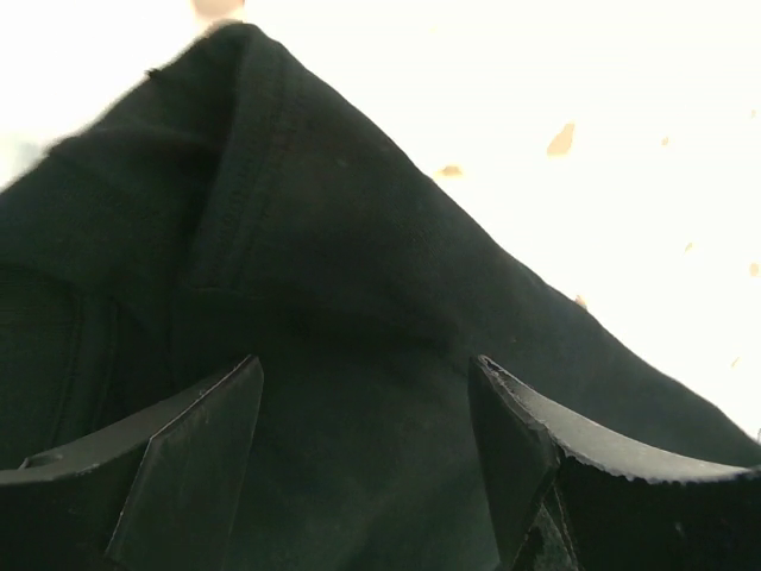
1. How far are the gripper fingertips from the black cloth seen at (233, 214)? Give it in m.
0.060 m.
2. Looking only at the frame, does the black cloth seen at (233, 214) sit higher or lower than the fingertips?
Higher.
